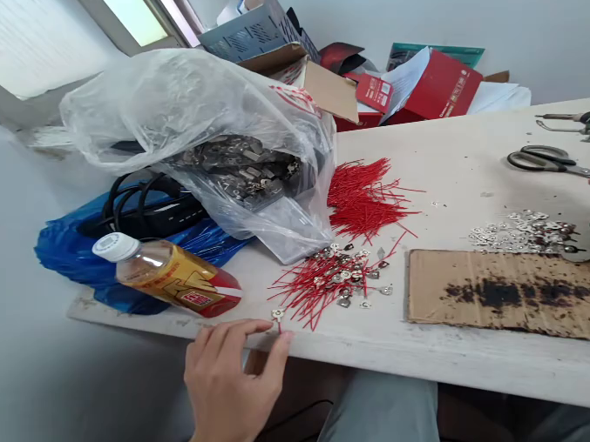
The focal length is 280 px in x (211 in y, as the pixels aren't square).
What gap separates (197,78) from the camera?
32.0 cm

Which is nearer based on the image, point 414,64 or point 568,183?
point 568,183

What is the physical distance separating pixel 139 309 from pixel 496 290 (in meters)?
0.434

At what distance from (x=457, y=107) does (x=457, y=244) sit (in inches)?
34.86

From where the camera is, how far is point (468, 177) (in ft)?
1.340

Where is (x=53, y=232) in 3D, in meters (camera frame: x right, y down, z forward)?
(-0.233, 0.015, 0.286)

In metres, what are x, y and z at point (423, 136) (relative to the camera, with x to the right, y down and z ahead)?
(0.255, -0.220, 0.533)

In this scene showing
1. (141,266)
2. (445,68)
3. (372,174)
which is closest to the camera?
(141,266)

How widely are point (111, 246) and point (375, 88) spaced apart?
1042mm

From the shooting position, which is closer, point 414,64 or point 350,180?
point 350,180

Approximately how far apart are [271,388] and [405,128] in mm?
621

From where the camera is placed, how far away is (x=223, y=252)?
417 mm

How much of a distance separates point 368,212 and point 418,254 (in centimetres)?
11.4

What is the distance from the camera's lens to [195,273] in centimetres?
30.1

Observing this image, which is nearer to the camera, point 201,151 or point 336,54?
point 201,151

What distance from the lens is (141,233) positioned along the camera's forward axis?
0.371 m

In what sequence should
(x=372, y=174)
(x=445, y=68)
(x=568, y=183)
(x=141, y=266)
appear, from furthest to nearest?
(x=445, y=68) → (x=372, y=174) → (x=568, y=183) → (x=141, y=266)

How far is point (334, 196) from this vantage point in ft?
1.488

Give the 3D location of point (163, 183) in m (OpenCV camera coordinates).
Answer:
(-0.181, -0.070, 0.401)

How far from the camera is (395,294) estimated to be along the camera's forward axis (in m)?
0.311

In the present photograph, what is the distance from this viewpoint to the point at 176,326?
15.18 inches

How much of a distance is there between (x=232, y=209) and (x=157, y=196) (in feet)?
0.432

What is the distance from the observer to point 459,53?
38.09 inches
